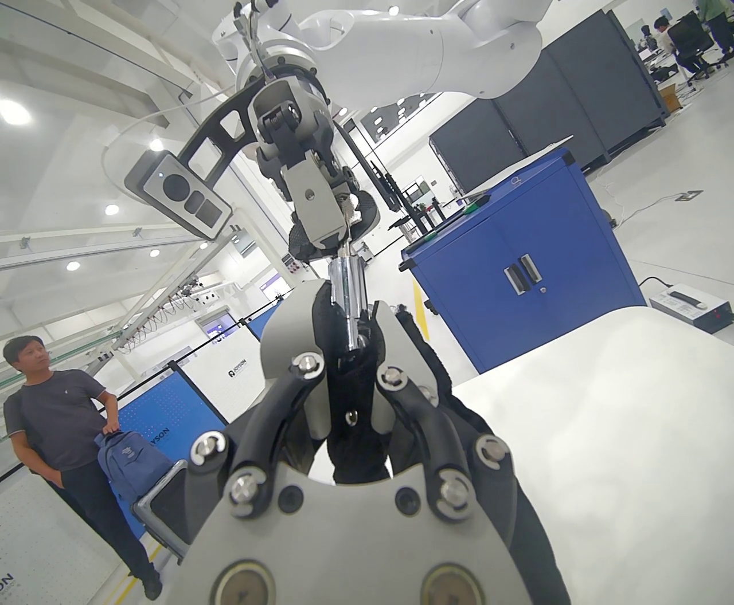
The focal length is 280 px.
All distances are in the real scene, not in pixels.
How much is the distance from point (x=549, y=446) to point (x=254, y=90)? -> 47.5cm
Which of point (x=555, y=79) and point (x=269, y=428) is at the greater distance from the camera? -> point (x=555, y=79)
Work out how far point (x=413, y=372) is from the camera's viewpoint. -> 9.5cm
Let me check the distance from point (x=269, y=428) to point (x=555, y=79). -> 498.6cm
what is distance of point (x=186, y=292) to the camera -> 627.4cm
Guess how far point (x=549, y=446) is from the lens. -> 32.2cm
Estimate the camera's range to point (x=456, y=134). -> 362.2cm
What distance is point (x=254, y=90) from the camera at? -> 19.7cm
